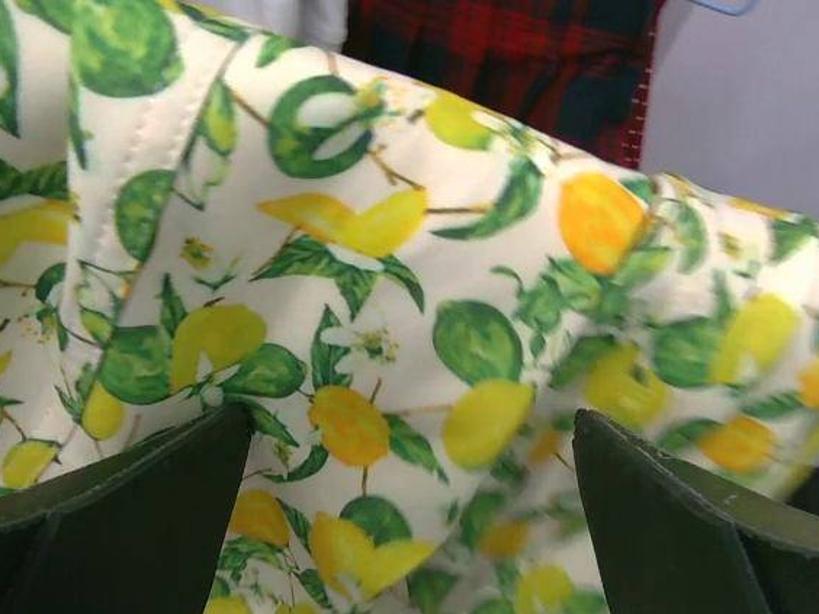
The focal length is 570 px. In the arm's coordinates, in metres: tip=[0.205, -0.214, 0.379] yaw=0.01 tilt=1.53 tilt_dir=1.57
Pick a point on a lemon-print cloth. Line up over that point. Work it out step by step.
Lemon-print cloth: pixel (362, 267)
Going straight down, the gripper lands at: (409, 419)
Error right in the image ≈ -0.020 m
Error up in the image ≈ 0.017 m
Image right, in the arm's axes = (cos(yaw), sin(yaw)) = (cos(0.01), sin(0.01)) = (1.000, 0.010)
Image up, in the arm's axes = (-sin(yaw), cos(yaw)) = (-0.010, 1.000)
Move = error right × image right + error up × image up = -0.020 × (1.000, 0.010) + 0.017 × (-0.010, 1.000) = (-0.020, 0.017) m
Target = tip + move = (0.205, -0.214) + (-0.020, 0.017) = (0.185, -0.197) m
Length of the move = √((-0.020)² + 0.017²) = 0.026 m
Lined up already (within 0.02 m)? 0.026 ≥ 0.02, so no
